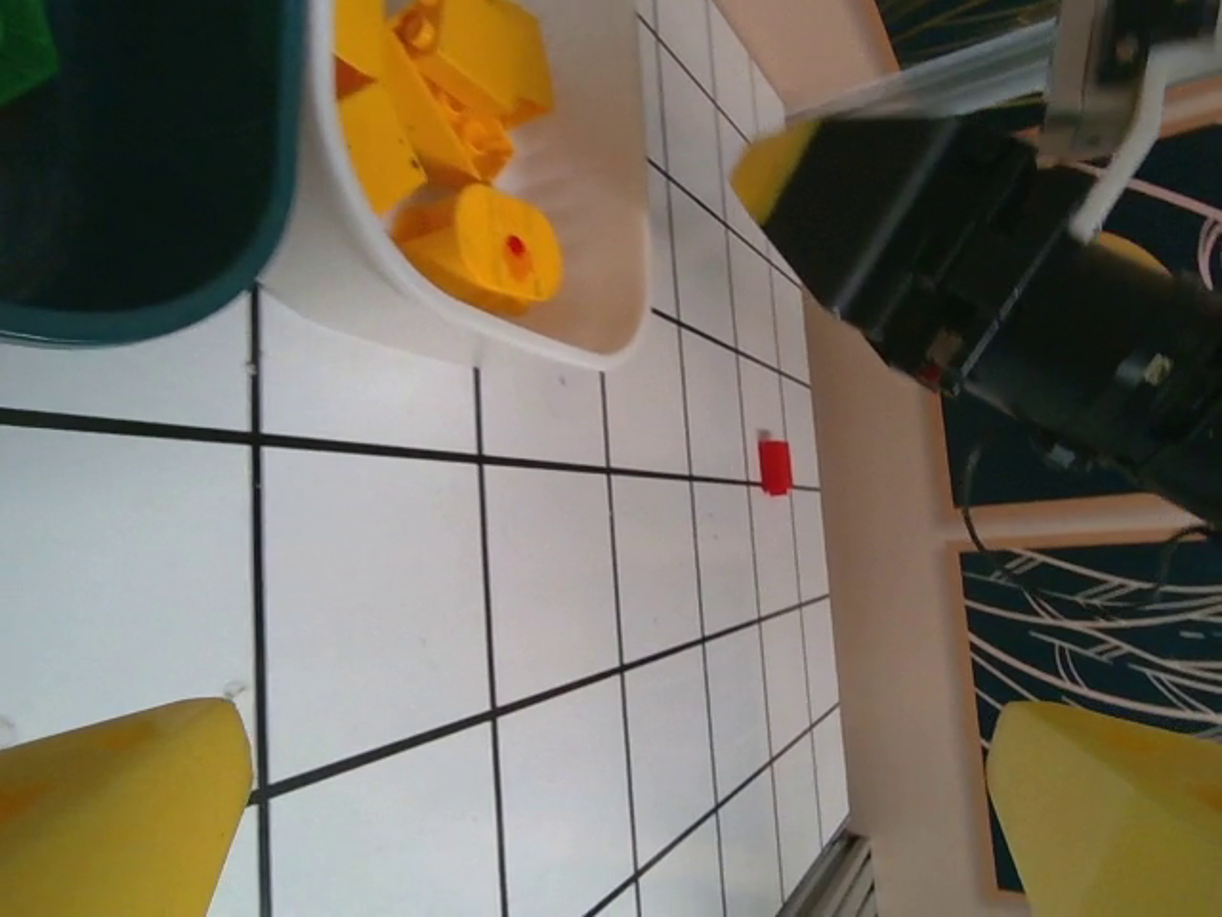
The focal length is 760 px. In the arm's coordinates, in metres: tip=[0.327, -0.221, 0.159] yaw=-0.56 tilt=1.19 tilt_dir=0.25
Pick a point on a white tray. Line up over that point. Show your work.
White tray: pixel (575, 325)
Spot straight below the gripper: (35, 710)
Gap right in the picture: about 0.145 m
Gap up in the picture: about 0.144 m
Picture right, in the arm's axes = (cos(yaw), sin(yaw)) = (cos(-0.56), sin(-0.56)) = (0.847, -0.531)
Picture up, in the arm's axes = (-sin(yaw), cos(yaw)) = (0.531, 0.847)
Move = gap right * picture right + gap up * picture up = 0.145 * (0.847, -0.531) + 0.144 * (0.531, 0.847) = (0.199, 0.045) m
Target = tip + move = (0.327, -0.221) + (0.199, 0.045) = (0.526, -0.176) m
Length of the move = sqrt(0.199^2 + 0.045^2) = 0.204 m
Lined up before the move (within 0.02 m)? 0.204 >= 0.02, so no
